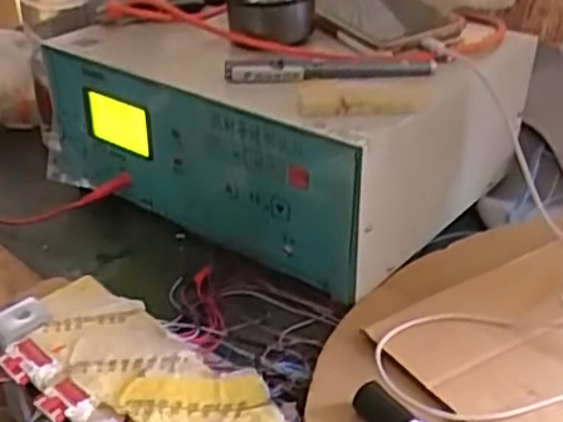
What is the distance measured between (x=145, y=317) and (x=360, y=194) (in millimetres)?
158

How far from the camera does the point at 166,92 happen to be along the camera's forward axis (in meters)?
0.55

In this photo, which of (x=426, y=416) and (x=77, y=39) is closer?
(x=426, y=416)

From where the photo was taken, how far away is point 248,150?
0.54m

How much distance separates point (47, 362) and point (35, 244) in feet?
0.54

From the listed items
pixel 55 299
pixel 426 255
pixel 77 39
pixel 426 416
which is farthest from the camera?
pixel 77 39

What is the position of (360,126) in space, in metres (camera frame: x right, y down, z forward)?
(0.049, -0.053, 0.488)

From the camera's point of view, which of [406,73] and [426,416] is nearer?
[426,416]

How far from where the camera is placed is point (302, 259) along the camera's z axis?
537 millimetres

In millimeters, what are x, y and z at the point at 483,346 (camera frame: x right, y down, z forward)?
(123, 83, 468)

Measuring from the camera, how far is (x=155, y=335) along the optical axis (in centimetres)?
46.8

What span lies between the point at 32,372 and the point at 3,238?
0.613ft

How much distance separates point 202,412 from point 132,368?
0.06m

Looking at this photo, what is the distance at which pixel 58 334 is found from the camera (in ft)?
1.58

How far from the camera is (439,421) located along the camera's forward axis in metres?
0.42

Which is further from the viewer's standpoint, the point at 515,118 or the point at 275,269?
the point at 515,118

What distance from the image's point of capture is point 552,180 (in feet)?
2.11

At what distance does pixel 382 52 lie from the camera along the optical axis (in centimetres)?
58.7

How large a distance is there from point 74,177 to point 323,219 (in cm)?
24.7

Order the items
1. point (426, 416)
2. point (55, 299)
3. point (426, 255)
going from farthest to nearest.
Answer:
point (426, 255) > point (55, 299) > point (426, 416)

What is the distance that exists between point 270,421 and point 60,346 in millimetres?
148

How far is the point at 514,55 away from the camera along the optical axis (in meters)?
0.64

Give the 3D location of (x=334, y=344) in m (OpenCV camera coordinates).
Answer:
(0.034, 0.084, 0.477)
